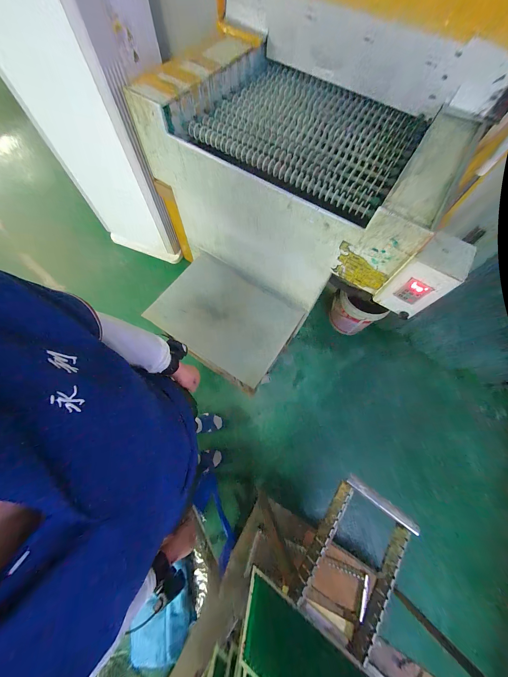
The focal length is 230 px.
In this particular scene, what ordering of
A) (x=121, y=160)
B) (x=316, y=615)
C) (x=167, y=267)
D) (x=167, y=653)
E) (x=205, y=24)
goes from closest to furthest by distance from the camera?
(x=316, y=615), (x=167, y=653), (x=205, y=24), (x=121, y=160), (x=167, y=267)

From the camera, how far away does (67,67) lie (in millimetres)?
946

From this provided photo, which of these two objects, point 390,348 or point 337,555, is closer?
point 337,555

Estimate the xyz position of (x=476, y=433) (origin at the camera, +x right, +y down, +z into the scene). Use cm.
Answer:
(104.3, 44.9, 108.3)

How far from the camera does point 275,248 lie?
85.7cm

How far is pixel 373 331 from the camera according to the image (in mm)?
1437

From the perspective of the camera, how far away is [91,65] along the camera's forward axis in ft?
3.023

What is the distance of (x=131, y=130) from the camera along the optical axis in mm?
1084

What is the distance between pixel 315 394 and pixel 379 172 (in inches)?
43.69

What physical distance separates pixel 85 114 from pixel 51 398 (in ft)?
5.142

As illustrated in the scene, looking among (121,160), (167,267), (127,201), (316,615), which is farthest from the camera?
(167,267)

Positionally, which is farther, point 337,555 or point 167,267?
point 167,267

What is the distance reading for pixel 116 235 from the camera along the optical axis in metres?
1.689

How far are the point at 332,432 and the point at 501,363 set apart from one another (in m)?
0.838

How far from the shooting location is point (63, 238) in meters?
1.736

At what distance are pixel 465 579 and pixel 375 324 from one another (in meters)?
1.126

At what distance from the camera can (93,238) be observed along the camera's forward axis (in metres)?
1.743

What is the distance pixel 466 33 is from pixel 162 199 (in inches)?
50.79

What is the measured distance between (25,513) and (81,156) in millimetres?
1788

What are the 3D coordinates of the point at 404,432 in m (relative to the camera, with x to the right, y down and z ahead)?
(0.790, 0.491, 1.209)

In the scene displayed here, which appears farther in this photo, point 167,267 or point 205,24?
point 167,267

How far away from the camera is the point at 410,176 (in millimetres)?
613

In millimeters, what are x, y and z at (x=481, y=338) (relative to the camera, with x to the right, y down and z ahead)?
(1070, -1, 1087)
